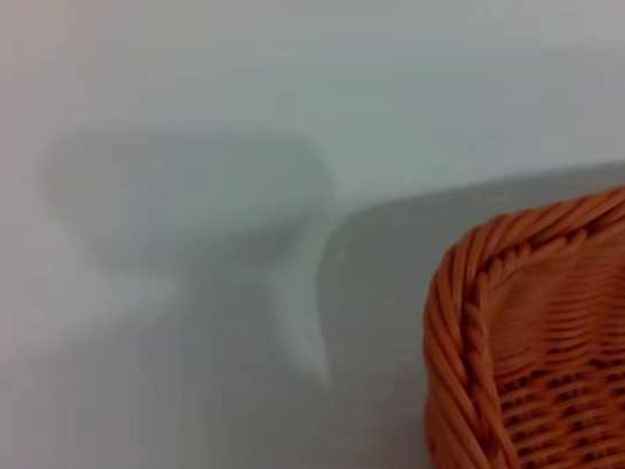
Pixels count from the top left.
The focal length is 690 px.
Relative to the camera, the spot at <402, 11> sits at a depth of 14.5 inches.
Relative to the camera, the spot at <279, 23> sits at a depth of 14.1 inches.
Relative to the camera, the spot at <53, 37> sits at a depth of 13.4 inches.
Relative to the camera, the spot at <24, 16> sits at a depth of 13.5 inches.
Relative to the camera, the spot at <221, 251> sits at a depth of 12.4 inches.
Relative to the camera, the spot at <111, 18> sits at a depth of 13.7 inches.
